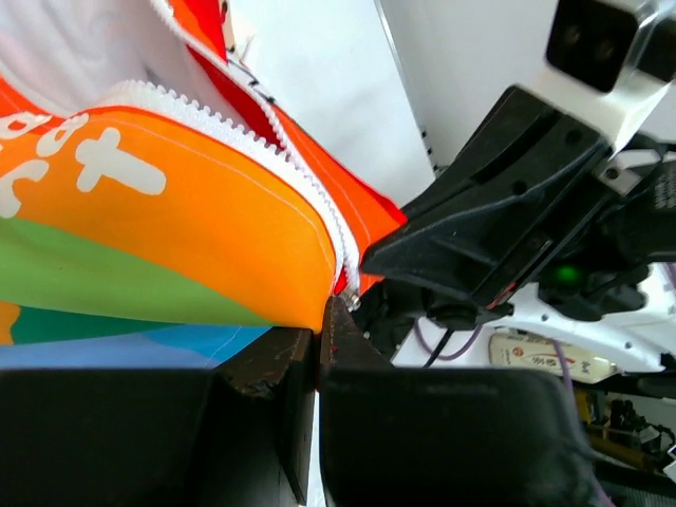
**What depth would a depth sensor at the camera report for point <603, 192>? Roughly is fine. Reply in plain English.**
Somewhere near 8 inches.

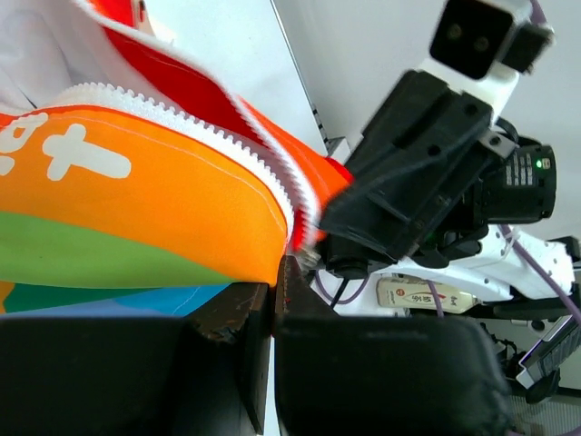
**What depth would a depth sensor at the camera report for point <187, 275>? Roughly is fine. Reply in plain English.**
Somewhere near 4 inches.

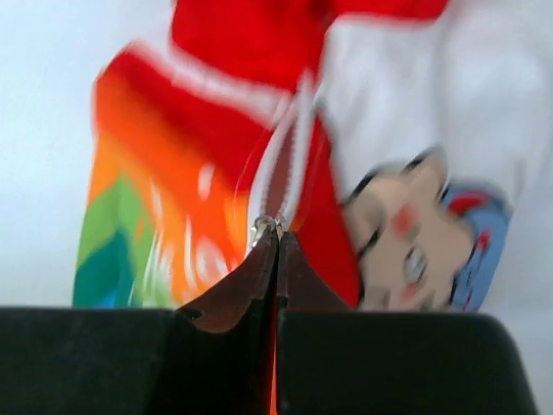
**What depth would a depth sensor at the camera report for point <131, 185>? Roughly is fine. Reply in plain English.**
Somewhere near 12 inches.

